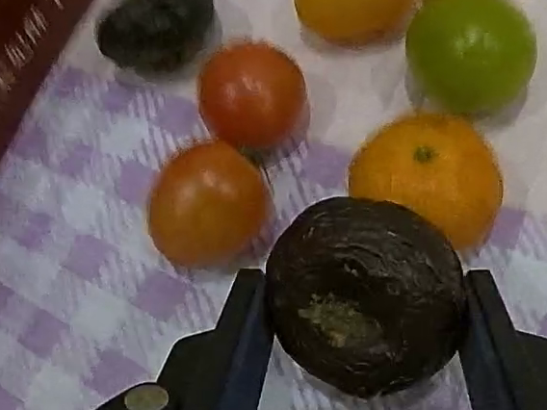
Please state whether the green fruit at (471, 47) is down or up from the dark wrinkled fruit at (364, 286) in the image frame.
Up
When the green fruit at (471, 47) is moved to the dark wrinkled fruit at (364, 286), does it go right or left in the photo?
Left
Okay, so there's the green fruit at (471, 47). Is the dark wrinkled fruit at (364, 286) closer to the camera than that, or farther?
Closer
